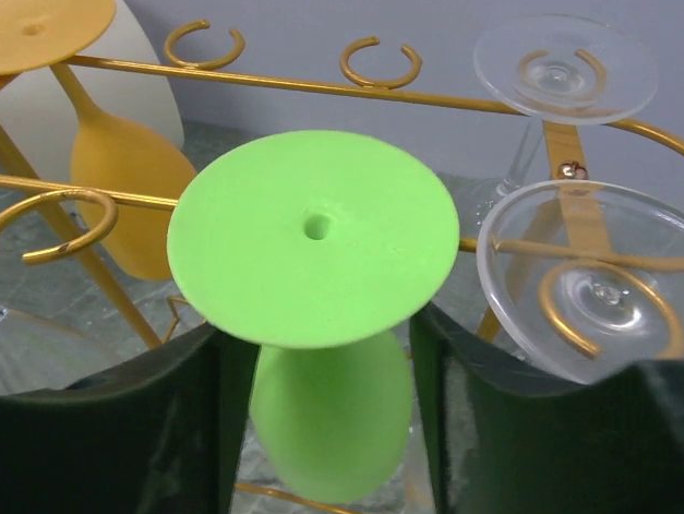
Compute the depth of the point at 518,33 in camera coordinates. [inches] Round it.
7 in

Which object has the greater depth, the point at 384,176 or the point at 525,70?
The point at 525,70

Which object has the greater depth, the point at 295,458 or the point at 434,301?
The point at 434,301

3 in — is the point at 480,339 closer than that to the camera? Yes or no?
No

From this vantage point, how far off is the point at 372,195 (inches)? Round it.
5 in

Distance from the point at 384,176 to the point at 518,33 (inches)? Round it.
4 in

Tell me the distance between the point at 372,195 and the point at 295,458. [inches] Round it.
4 in

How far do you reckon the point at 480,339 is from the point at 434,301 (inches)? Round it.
16 in

